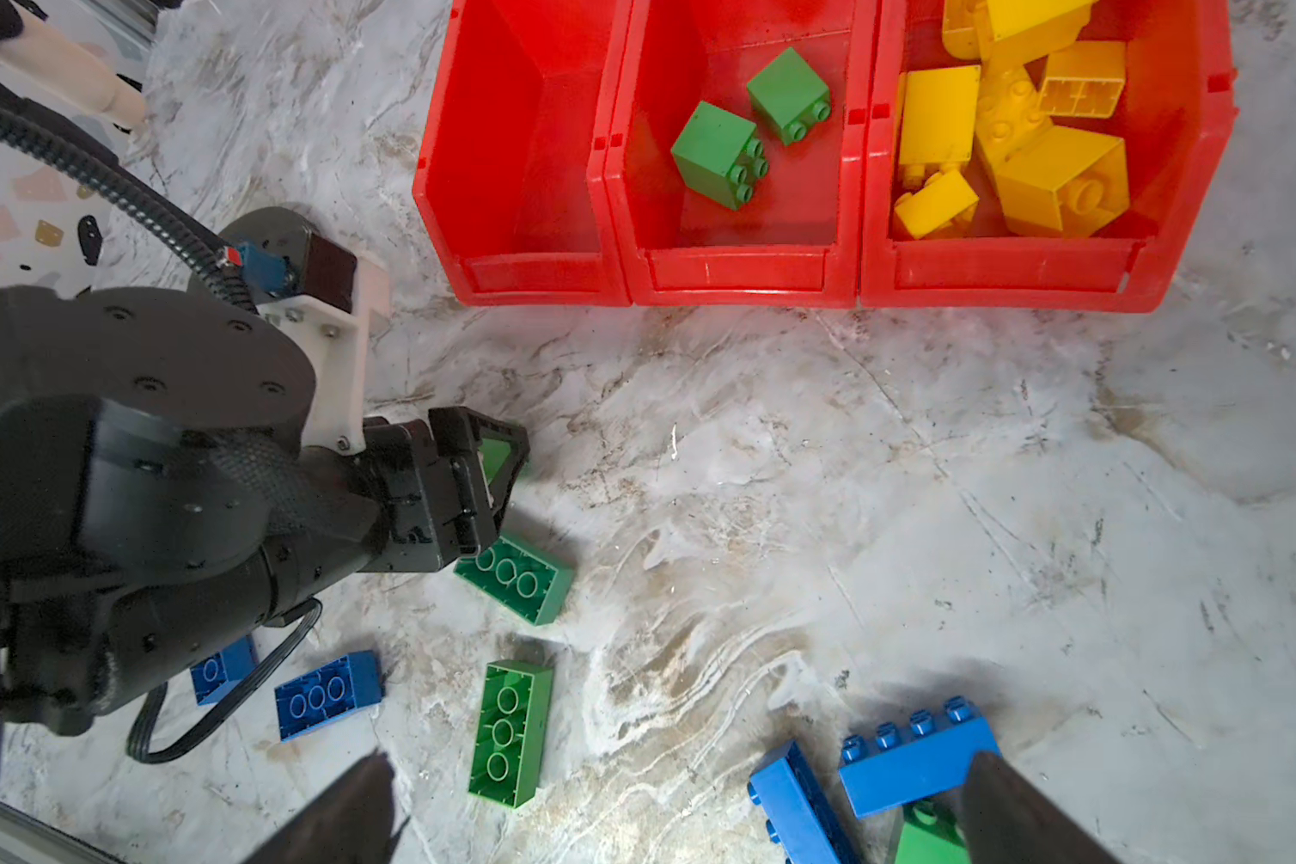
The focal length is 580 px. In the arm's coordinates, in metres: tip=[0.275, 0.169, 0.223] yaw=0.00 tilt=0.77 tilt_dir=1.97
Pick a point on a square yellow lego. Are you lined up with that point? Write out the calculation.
Square yellow lego: at (1060, 186)
Going straight down, the gripper lands at: (822, 662)
Error right in the picture ≈ 0.115 m
Error up in the picture ≈ 0.183 m
Picture right, in the arm's axes = (cos(yaw), sin(yaw)) = (cos(0.00), sin(0.00)) = (1.000, 0.000)
Picture up, in the arm's axes = (-sin(yaw), cos(yaw)) = (0.000, 1.000)
Move = error right · picture right + error up · picture up = 0.115 · (1.000, 0.000) + 0.183 · (0.000, 1.000) = (0.115, 0.183) m
Target = tip + move = (0.275, 0.169) + (0.115, 0.183) = (0.390, 0.352) m
Distance to move = √(0.115² + 0.183²) = 0.216 m
Lined up (within 0.02 m)? 0.216 ≥ 0.02, so no
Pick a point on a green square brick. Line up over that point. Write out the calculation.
Green square brick: at (722, 165)
Going straight down, the gripper lands at: (822, 662)
Error right in the picture ≈ -0.033 m
Error up in the picture ≈ 0.242 m
Picture right, in the arm's axes = (cos(yaw), sin(yaw)) = (cos(0.00), sin(0.00)) = (1.000, 0.000)
Picture up, in the arm's axes = (-sin(yaw), cos(yaw)) = (0.000, 1.000)
Move = error right · picture right + error up · picture up = -0.033 · (1.000, 0.000) + 0.242 · (0.000, 1.000) = (-0.033, 0.242) m
Target = tip + move = (0.275, 0.169) + (-0.033, 0.242) = (0.242, 0.411) m
Distance to move = √((-0.033)² + 0.242²) = 0.244 m
Lined up to begin with (within 0.02 m)? 0.244 ≥ 0.02, so no
